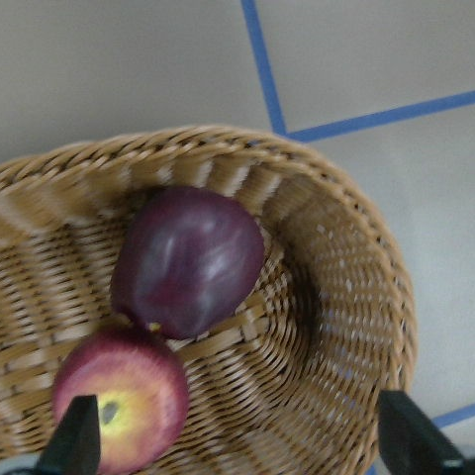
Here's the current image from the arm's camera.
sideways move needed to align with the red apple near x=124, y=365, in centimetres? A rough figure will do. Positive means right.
-5
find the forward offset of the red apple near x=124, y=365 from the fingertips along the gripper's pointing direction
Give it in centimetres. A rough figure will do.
8
